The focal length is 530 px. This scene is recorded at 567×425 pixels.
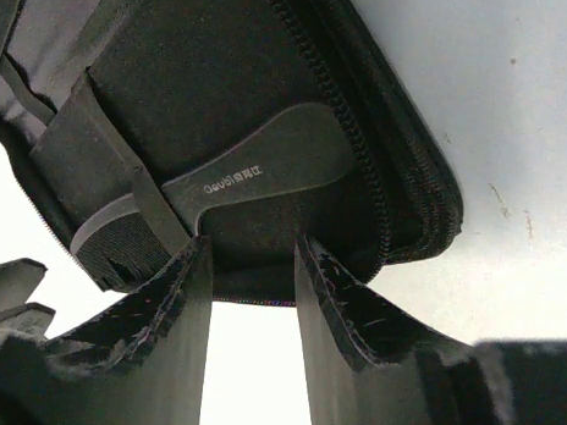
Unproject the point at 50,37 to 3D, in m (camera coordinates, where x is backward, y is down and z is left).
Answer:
(-0.172, -0.060, 0.080)

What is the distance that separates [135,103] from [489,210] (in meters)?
0.108

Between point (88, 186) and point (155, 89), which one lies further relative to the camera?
point (88, 186)

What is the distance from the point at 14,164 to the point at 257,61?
0.190 metres

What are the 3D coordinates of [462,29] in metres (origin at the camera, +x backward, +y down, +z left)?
(-0.094, -0.033, -0.032)

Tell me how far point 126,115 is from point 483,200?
113 mm

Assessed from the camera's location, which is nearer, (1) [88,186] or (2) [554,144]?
(2) [554,144]

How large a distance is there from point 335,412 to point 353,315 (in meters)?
0.018

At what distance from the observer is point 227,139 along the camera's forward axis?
143 millimetres

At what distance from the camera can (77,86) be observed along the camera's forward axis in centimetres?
17.8

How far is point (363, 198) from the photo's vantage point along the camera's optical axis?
0.400 ft

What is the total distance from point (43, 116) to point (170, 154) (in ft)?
0.282

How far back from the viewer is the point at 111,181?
20.6 centimetres

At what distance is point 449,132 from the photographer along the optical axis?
10.8cm

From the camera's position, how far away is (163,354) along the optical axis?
0.073m

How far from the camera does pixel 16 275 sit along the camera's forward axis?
25.0cm

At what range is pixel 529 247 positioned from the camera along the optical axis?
0.365 ft

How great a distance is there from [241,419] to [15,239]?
24.7 cm

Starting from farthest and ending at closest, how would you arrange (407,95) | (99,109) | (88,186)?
1. (88,186)
2. (99,109)
3. (407,95)

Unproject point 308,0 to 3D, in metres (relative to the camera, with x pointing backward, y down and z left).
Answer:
(-0.103, -0.042, -0.005)

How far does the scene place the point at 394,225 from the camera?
0.400 ft

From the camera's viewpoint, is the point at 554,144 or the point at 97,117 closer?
the point at 554,144

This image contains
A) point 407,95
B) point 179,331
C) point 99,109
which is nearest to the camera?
point 179,331
